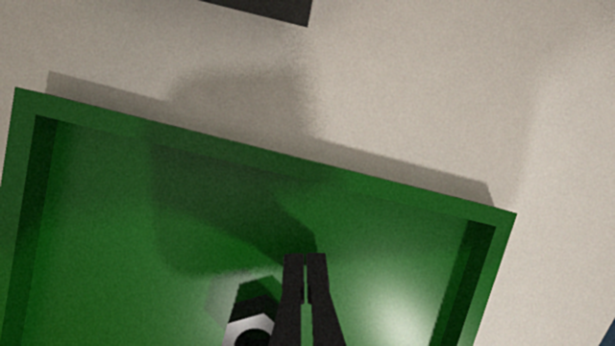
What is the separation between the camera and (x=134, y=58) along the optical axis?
0.333 feet

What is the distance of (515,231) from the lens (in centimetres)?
12.5

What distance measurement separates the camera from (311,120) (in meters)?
0.110

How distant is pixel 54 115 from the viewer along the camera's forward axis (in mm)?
90

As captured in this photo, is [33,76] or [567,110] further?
[567,110]

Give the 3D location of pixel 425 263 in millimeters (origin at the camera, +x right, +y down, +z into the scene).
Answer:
(56, 43, 119)

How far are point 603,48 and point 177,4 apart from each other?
0.193m

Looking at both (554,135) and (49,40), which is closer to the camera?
(49,40)

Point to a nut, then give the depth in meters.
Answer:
(250, 317), 0.100 meters

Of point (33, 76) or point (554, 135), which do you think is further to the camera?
point (554, 135)

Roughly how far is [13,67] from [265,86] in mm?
98

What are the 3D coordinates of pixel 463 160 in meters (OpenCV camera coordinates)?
(0.074, -0.006, 0.119)

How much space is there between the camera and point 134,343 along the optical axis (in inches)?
4.39

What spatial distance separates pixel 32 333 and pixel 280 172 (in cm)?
12.7

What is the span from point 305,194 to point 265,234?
0.025 metres

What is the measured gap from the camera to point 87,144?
3.97 inches

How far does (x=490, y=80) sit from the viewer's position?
0.378 ft

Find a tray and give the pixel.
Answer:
(219,237)

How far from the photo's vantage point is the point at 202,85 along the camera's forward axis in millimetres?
105
